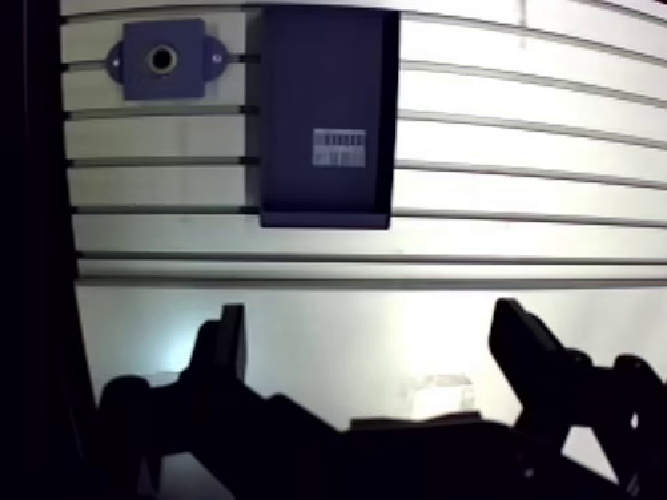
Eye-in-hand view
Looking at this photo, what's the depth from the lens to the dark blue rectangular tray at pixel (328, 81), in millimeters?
Roughly 461mm from the viewpoint.
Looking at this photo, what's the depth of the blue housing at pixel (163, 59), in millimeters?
Roughly 439mm from the viewpoint.
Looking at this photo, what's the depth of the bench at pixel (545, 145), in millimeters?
Roughly 485mm from the viewpoint.
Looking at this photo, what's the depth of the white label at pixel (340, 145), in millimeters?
Roughly 481mm from the viewpoint.
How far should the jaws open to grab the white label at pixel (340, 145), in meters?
It's about 0.036m across.
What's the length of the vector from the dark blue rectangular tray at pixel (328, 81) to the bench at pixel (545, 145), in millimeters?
Roughly 243mm in a straight line.
